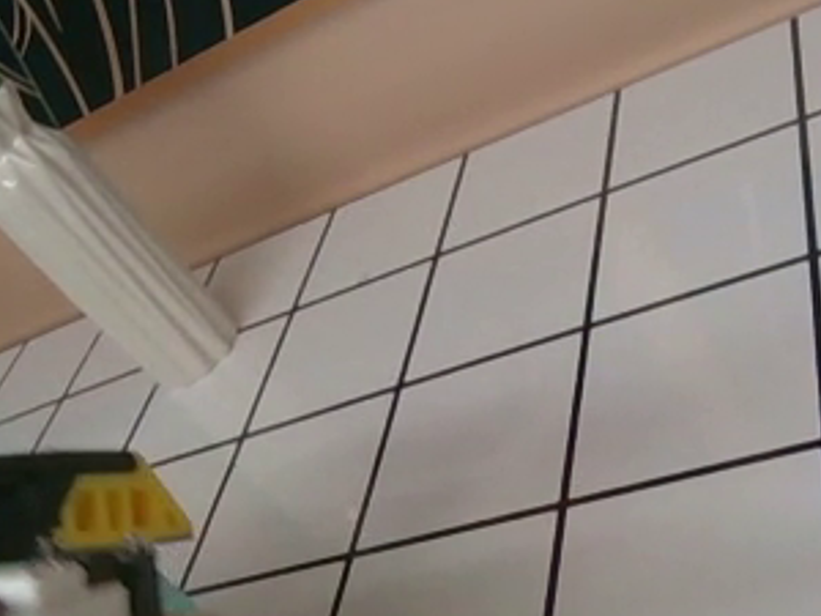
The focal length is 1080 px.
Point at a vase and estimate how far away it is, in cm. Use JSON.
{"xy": [42, 190], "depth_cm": 54.8}
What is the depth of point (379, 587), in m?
0.430
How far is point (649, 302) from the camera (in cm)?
46.0
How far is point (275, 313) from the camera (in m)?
0.638
